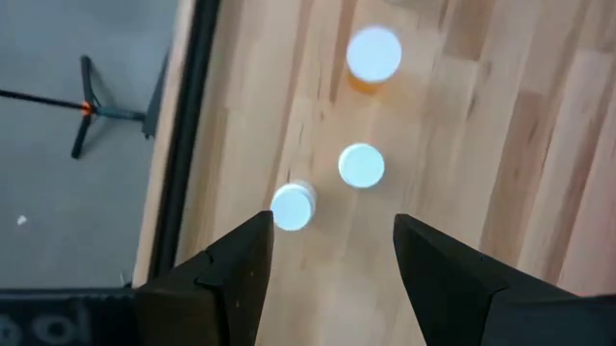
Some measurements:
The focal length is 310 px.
What's the camera depth reading for the spot at column 134, row 79, in mm? Roughly is fine.
1185 mm

What's the camera depth reading for the spot at column 43, row 142, in mm? Roughly is fine.
1235 mm

What's the camera depth reading for the spot at column 187, row 207, in mm? Roughly is fine.
342 mm

What's the camera depth reading for the spot at column 43, row 195, in mm? Roughly is fine.
1256 mm

What's the camera depth reading for the spot at column 76, row 35, in mm? Roughly is fine.
1186 mm

What's the camera depth reading for the spot at column 474, row 52, in mm? Roughly is fine.
312 mm

What's the distance from my viewpoint to the spot at column 162, row 187, in mm? Roughly is fine.
325 mm

How far is it from the spot at column 43, row 142 over to the spot at column 76, row 35, in mm? Roughly is fine.
446 mm

